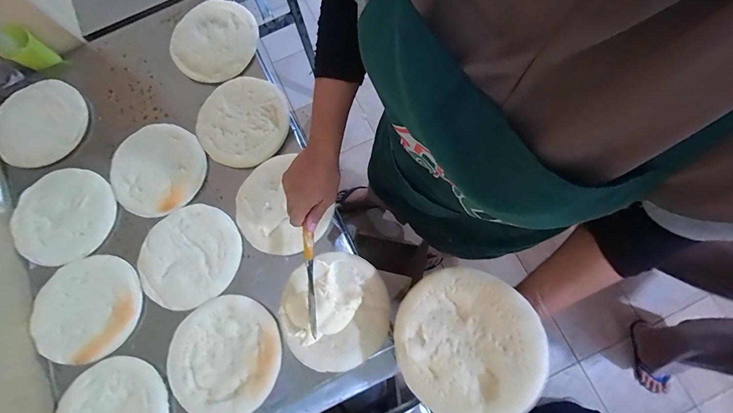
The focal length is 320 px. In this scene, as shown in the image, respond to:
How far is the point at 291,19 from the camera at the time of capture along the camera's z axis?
1.069 m

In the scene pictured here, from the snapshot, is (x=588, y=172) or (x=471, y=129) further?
(x=471, y=129)

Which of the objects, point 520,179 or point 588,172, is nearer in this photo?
point 588,172

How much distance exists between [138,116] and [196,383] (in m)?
0.573

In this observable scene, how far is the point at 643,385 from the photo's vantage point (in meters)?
1.183

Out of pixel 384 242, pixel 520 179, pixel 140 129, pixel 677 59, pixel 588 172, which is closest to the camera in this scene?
pixel 677 59

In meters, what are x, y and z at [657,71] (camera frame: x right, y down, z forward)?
(0.126, -0.058, 0.137)

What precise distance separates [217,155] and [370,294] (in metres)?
0.433

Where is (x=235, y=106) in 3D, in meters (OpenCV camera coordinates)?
(-0.280, -0.213, 0.680)

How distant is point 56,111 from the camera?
69.2 cm

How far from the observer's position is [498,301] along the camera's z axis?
43.4 cm

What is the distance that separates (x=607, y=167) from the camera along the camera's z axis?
18.2 cm

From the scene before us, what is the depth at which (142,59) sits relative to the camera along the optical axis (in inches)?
29.19

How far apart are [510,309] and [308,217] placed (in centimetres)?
32.1

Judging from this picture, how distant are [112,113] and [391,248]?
0.899 m

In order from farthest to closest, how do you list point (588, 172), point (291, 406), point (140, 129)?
point (140, 129) > point (291, 406) > point (588, 172)

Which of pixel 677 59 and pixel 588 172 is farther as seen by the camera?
pixel 588 172

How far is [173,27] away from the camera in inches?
29.62

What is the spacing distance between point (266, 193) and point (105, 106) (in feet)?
1.432

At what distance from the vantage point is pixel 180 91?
733 mm

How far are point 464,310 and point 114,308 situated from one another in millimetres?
627

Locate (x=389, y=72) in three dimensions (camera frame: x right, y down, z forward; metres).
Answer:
(0.019, -0.112, 0.267)

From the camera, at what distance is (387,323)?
0.561 m
